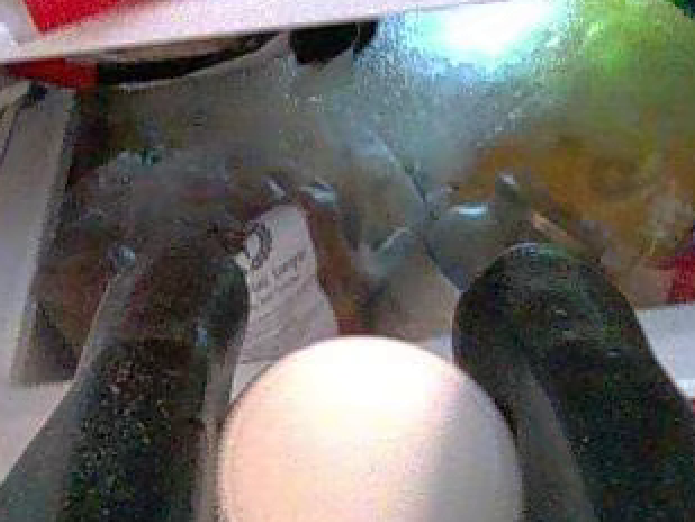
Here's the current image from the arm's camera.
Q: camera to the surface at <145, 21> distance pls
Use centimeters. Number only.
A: 17.9
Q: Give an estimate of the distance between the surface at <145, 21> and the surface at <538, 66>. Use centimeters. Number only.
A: 40.1
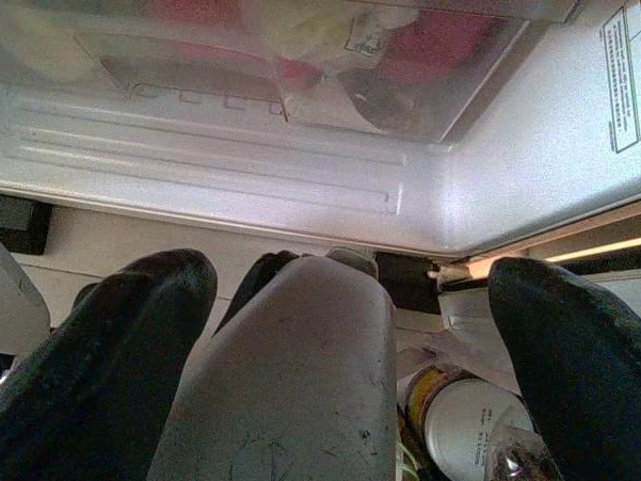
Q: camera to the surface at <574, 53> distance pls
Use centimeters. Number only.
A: 26.2
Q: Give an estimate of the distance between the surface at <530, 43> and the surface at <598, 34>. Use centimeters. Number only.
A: 7.6
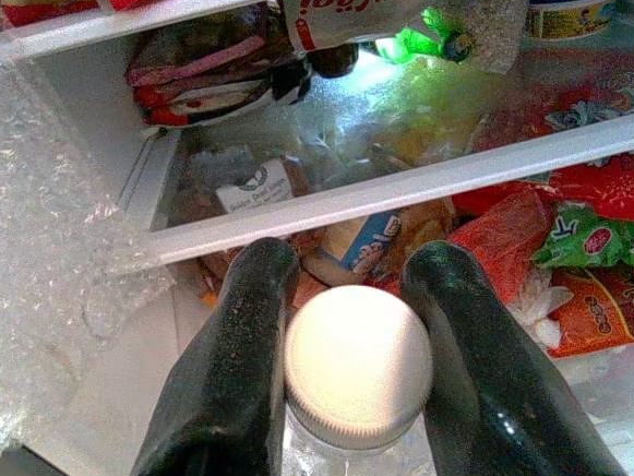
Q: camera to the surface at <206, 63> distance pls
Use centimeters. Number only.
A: 51.9
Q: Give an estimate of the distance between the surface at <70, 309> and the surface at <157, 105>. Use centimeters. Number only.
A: 32.8
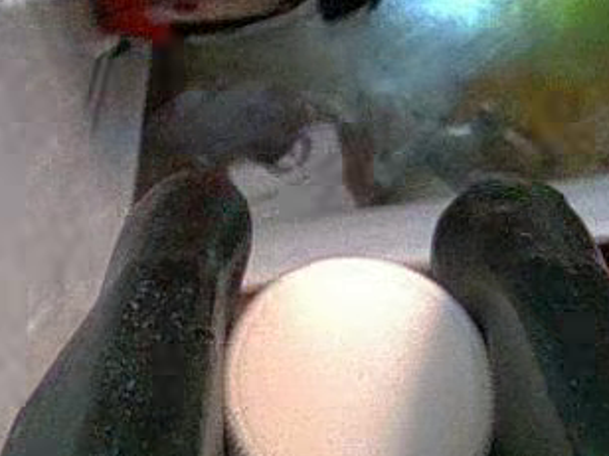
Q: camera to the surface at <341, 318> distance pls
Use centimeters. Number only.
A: 8.3
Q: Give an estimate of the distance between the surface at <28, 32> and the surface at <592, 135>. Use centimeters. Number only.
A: 40.3
